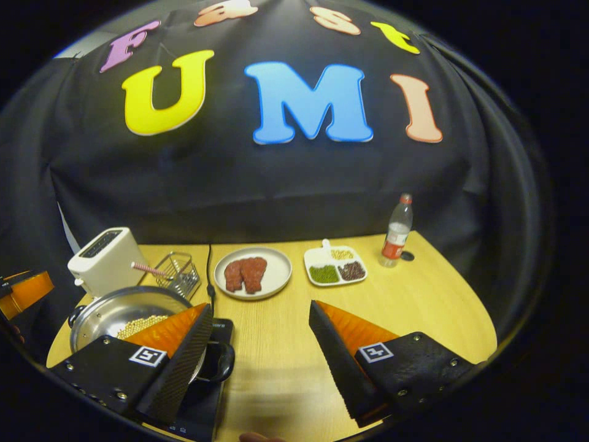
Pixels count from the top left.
Input: What distance separates the point at [372, 217] from the camera? (in mm)
Output: 682
Input: Give me the direct distance from the point at [296, 149] to the point at [354, 328]. (in mm)
Output: 532
Input: Which lies at a shorter distance from the camera: the point at [354, 328] or the point at [291, 158]?
Output: point at [354, 328]
Input: What's the depth of the point at [334, 258] in this frame? (in mm)
Output: 596
Input: is the camera less than 1000 mm away from the point at [375, 175]
Output: Yes
Input: The point at [328, 91] — depth? (in mm)
Output: 448
Input: Let me know the depth of the point at [296, 149]. (in mm)
Output: 534
Input: Distance between the point at [328, 91] and the point at [375, 175] please
(in mm)
Output: 333
